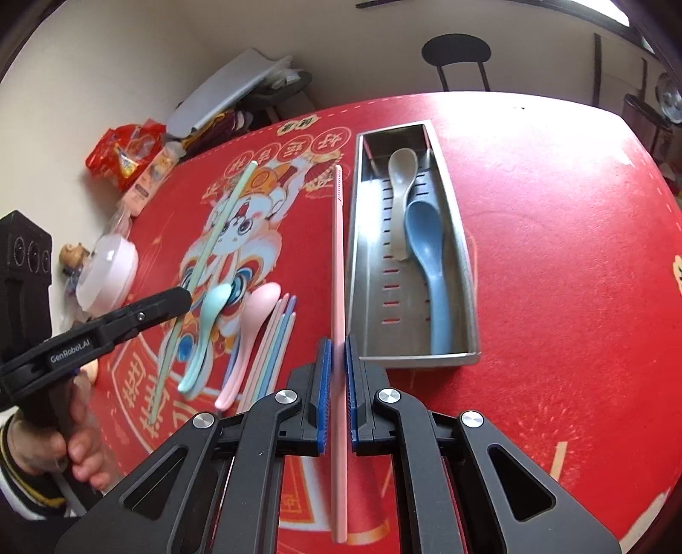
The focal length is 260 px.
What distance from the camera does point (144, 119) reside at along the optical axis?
0.688 m

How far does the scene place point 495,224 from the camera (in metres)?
0.220

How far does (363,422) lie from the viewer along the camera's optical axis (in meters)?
0.071

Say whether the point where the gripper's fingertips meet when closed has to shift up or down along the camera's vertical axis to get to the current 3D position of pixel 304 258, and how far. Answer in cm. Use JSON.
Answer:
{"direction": "up", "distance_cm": 6.3}

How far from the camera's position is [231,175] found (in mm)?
476

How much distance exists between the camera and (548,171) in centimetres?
21.7

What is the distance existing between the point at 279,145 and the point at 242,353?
1.308 ft

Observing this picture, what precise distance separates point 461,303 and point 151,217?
0.759 metres

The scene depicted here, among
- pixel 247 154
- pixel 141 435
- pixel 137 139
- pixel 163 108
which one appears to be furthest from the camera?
pixel 163 108

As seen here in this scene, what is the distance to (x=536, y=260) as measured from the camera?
0.616 feet

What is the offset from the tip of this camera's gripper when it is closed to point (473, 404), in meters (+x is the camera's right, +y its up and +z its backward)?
(0.101, -0.053, -0.033)

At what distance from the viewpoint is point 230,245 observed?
0.358 meters

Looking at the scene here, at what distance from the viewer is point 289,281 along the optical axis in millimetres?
282

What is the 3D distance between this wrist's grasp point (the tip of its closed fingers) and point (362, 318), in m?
0.098

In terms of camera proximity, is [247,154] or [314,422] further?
[247,154]

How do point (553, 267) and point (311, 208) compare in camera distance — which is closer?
point (553, 267)

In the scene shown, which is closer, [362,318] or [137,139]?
[362,318]

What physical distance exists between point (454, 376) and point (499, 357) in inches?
1.54

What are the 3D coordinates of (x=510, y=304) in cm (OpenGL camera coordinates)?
(14.4, -1.7, -18.4)

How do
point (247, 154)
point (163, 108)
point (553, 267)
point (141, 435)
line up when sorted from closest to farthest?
point (553, 267)
point (141, 435)
point (247, 154)
point (163, 108)

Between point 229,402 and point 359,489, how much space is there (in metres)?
0.150

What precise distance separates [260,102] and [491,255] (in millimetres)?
1031

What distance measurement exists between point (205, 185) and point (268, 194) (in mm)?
240

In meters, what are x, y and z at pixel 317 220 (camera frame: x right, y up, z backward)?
(-0.023, 0.076, -0.312)

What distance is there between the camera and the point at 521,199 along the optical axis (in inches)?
8.62

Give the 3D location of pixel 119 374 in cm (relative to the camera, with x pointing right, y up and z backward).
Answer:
(-40.2, -16.9, -34.5)

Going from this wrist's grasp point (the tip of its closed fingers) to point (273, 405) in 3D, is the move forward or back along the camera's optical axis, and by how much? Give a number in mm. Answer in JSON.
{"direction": "back", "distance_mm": 56}
